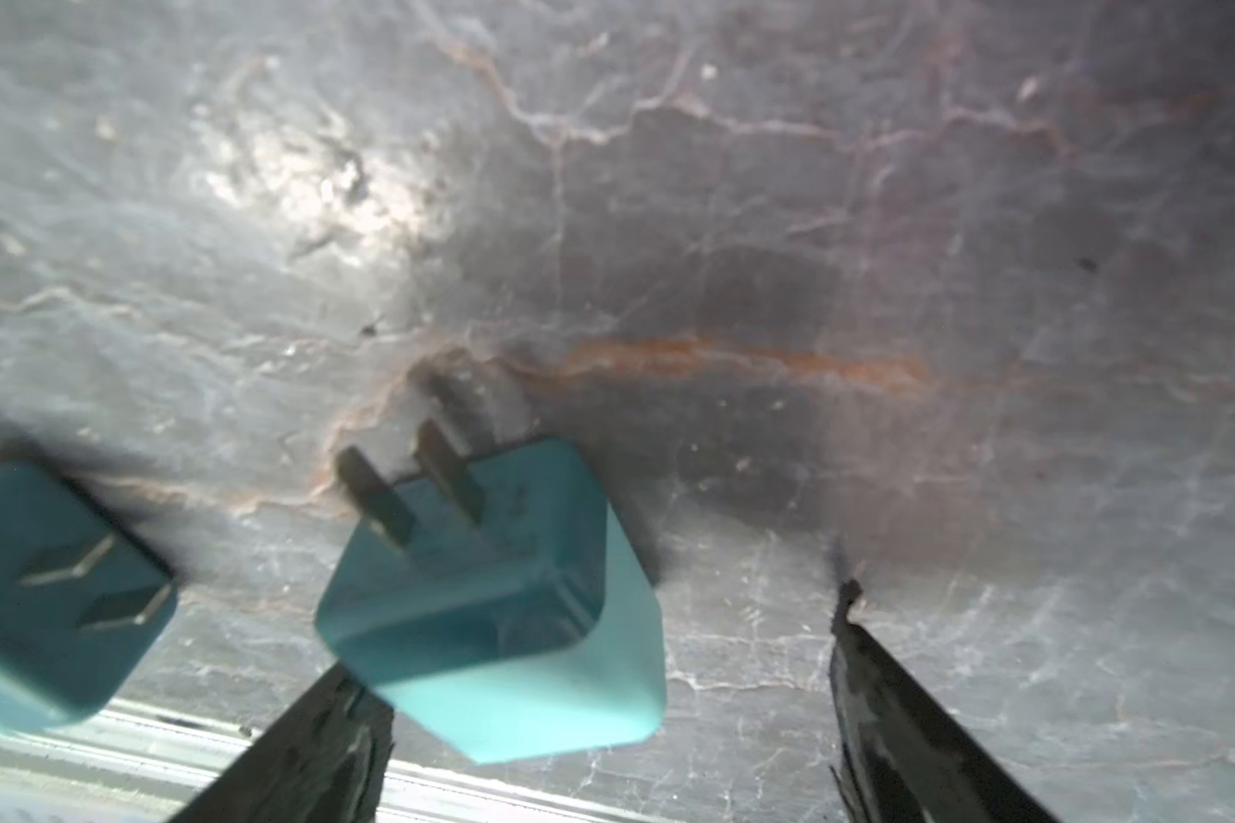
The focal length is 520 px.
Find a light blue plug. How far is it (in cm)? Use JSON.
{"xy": [489, 611], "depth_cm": 7.1}
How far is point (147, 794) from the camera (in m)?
0.178
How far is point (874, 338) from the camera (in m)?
0.075
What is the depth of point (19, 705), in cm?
8.6
